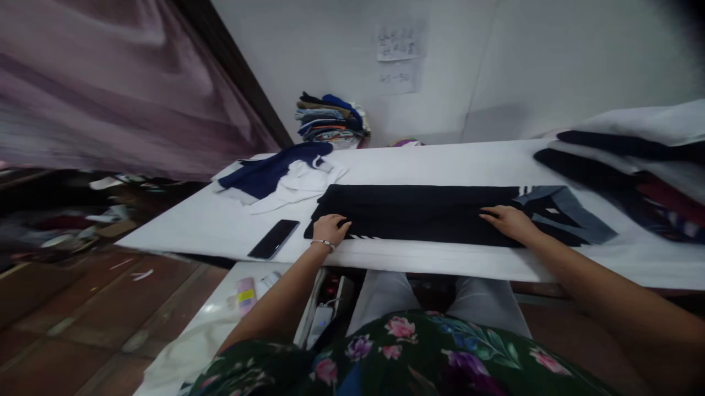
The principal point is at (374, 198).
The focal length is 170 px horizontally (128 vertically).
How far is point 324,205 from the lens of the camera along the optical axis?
568mm

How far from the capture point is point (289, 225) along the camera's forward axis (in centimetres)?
54.1

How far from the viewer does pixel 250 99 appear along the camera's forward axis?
161.7 cm

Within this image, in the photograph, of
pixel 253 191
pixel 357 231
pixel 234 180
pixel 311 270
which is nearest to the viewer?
pixel 311 270

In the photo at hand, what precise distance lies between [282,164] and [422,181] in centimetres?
61.6

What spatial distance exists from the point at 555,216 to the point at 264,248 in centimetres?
79.3

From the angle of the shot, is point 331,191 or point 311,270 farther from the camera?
point 331,191

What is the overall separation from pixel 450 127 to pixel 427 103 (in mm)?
294

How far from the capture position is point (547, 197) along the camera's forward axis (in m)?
0.50

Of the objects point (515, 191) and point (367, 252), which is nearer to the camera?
point (367, 252)

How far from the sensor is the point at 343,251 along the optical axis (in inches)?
17.27

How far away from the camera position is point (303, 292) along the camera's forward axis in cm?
32.7

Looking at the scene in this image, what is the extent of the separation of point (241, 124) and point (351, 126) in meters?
1.06

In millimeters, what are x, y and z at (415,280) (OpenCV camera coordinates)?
(235, 617, 973)

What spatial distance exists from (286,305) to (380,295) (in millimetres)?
270

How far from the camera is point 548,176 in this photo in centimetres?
56.1

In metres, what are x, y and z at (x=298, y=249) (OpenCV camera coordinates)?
(-0.204, 0.183, 0.465)

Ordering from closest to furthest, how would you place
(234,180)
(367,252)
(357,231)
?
(367,252)
(357,231)
(234,180)

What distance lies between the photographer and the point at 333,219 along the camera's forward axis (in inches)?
18.28

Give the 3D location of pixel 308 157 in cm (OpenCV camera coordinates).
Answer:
(-29.4, -24.4, 76.8)

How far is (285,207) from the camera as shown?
24.29 inches

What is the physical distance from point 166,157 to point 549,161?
2.04 m

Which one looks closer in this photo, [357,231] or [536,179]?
[357,231]
